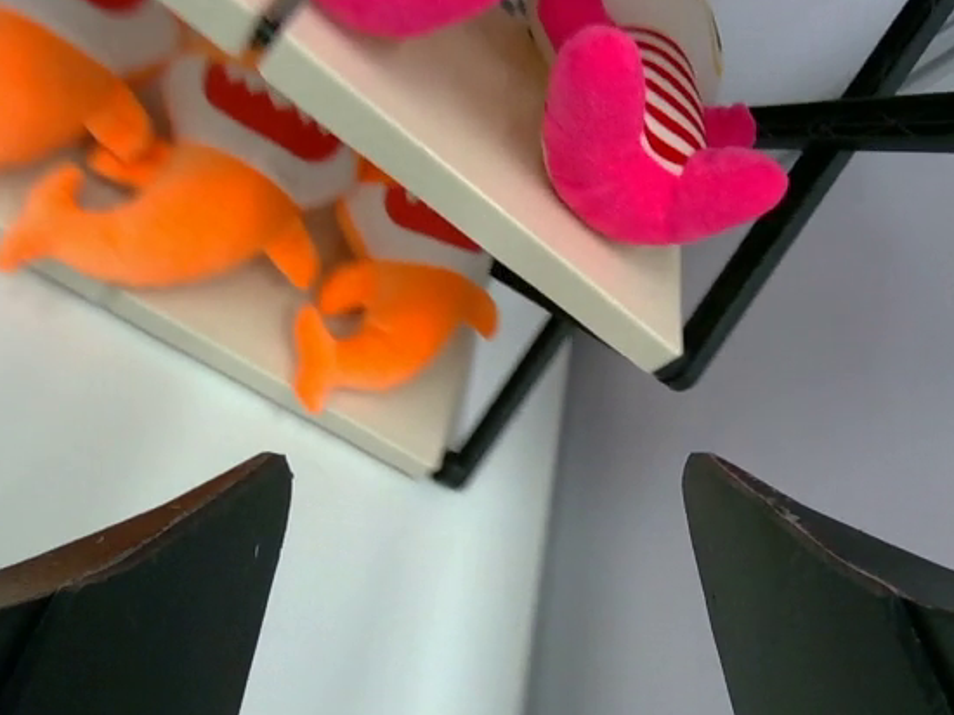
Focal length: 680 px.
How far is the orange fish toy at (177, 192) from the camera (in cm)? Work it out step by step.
Real size ≈ 13.0 cm
Endpoints: (165, 285), (196, 55)
Size in pixels = sqrt((196 - 165)^2 + (285 - 55)^2) = 232 px
Distance from the camera = focal length * real size / size in pixels = 680 * 13.0 / 232 = 38.1 cm
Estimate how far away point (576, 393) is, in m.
0.651
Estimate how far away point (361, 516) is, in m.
0.449
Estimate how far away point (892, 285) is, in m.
0.467
